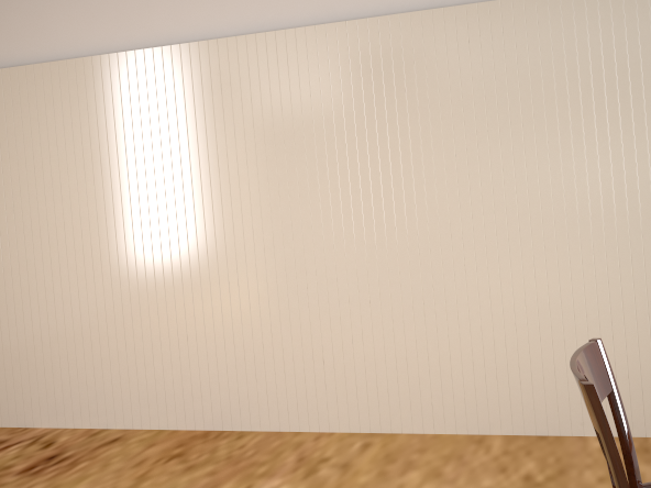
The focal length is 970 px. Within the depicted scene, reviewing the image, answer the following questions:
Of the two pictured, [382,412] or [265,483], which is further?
[382,412]

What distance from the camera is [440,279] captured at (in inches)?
178

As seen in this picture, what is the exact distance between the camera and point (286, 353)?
4.78 m

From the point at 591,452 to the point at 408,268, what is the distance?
1.10 meters

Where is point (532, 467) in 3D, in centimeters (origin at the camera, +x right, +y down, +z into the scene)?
(83, 90, 403)

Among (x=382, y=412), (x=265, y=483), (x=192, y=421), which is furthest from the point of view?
(x=192, y=421)

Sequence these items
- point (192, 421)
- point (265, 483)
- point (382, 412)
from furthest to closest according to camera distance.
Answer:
point (192, 421) > point (382, 412) > point (265, 483)

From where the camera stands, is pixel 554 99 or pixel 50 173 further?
pixel 50 173

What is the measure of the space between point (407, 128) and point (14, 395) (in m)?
2.60

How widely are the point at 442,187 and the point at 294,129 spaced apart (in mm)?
764

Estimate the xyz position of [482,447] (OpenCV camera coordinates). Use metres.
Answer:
(0.68, 0.88, 4.34)

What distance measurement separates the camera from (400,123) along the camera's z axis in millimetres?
4487

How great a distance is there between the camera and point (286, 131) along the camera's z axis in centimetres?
466

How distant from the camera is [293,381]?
478 cm

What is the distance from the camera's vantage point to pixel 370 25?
448cm

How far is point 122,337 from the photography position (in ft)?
16.5

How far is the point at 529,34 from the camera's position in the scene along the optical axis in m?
4.28

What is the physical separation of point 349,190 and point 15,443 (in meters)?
2.15

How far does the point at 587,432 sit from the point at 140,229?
2344mm

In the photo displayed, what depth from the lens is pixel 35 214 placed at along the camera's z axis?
5.12m

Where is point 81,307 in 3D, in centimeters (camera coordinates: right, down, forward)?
(-128, 33, 509)

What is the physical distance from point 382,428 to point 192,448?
90 centimetres

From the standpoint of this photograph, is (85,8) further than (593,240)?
Yes
